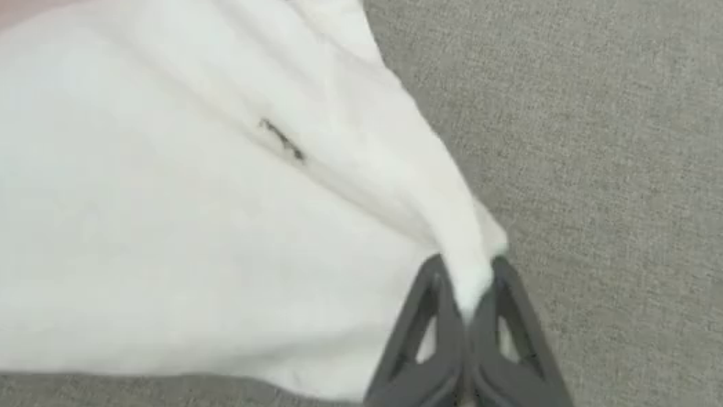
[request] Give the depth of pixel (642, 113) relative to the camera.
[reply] 10.3 in
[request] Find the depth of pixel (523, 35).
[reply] 11.3 in
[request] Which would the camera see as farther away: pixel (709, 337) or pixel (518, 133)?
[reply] pixel (518, 133)
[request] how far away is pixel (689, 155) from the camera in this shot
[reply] 9.8 in
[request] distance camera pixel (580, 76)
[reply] 10.8 in
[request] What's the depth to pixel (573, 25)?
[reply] 11.5 in
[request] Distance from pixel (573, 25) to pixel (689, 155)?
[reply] 3.2 in
